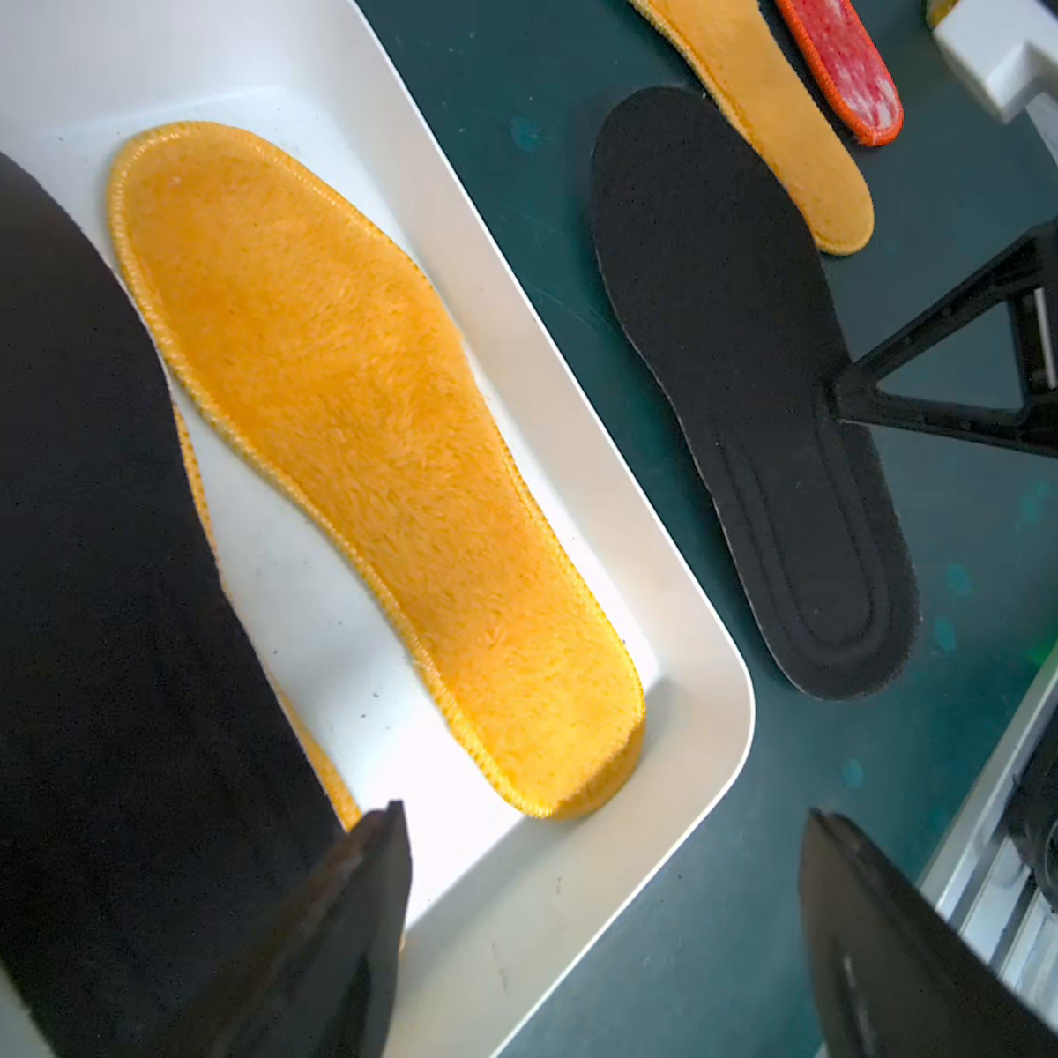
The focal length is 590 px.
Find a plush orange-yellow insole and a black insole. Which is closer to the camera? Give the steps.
Plush orange-yellow insole: at (303, 328), depth ≈ 17.7 cm
Black insole: at (703, 240), depth ≈ 25.5 cm
Comparison: 17.7 < 25.5
Answer: plush orange-yellow insole
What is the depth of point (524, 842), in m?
0.185
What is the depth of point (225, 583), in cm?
16.4
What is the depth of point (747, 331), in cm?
25.5
